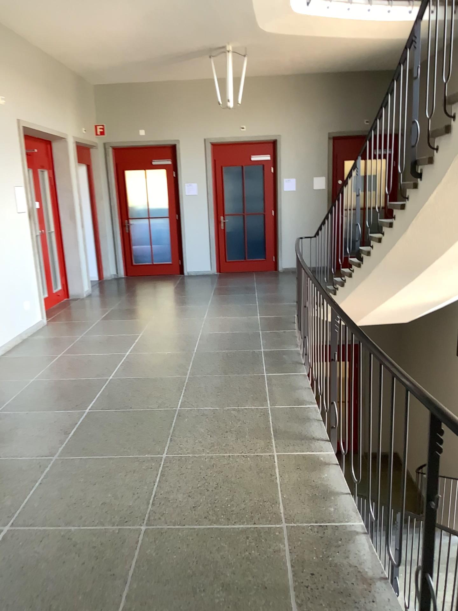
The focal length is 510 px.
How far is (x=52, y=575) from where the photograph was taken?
2.19 meters

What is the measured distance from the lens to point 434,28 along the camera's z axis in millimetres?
3152

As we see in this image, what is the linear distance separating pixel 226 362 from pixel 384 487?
8.92 feet

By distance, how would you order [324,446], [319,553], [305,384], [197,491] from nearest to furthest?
[319,553] → [197,491] → [324,446] → [305,384]

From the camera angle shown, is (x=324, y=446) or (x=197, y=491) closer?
(x=197, y=491)

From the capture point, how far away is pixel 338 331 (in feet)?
9.74

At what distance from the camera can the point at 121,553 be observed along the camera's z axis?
231 cm

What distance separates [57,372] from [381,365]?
3314 mm

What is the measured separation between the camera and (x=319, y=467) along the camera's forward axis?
297 centimetres

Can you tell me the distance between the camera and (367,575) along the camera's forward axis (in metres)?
2.12

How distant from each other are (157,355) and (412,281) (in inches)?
101

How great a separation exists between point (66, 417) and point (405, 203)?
9.81 ft

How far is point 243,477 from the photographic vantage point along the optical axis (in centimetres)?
290

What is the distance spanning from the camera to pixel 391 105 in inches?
162

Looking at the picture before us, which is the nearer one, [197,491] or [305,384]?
[197,491]

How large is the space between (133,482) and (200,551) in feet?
2.29

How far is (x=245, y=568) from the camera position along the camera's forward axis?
220 centimetres

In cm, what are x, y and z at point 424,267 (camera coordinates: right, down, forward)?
(173, -28, 447)

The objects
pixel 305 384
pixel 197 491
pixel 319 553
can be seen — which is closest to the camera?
pixel 319 553

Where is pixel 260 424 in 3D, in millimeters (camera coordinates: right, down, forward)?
(223, 876, 3525)

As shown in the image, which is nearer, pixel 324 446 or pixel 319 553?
pixel 319 553

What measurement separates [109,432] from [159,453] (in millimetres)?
486

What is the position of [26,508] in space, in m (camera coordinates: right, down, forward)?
(-1.06, 1.10, 2.66)
